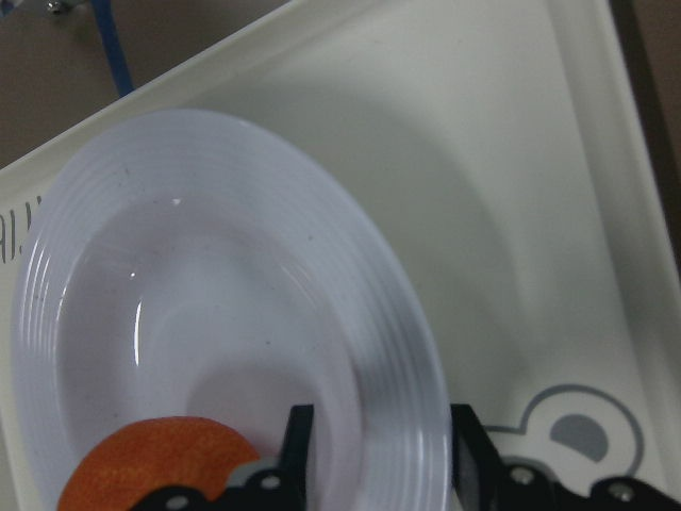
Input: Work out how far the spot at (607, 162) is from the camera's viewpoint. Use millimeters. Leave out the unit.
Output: 148
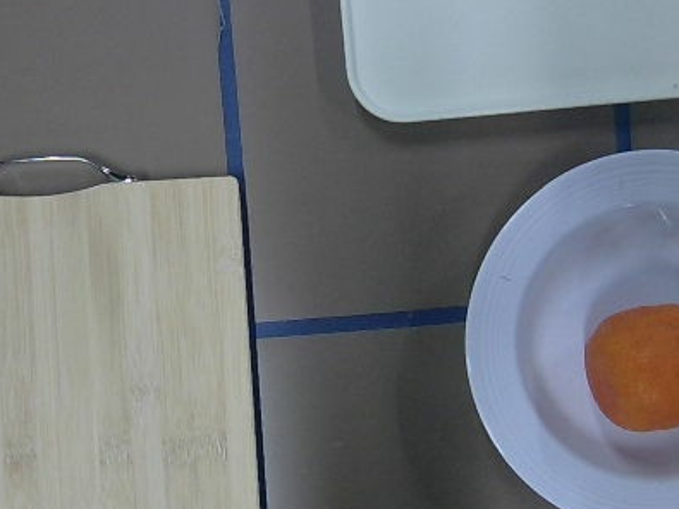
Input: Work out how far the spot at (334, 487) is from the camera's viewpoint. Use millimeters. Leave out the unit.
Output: 495
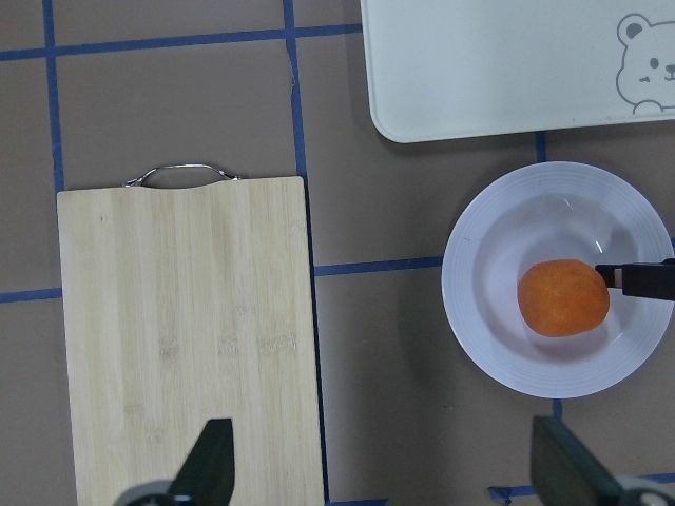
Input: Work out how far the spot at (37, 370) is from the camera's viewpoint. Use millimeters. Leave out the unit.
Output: 499
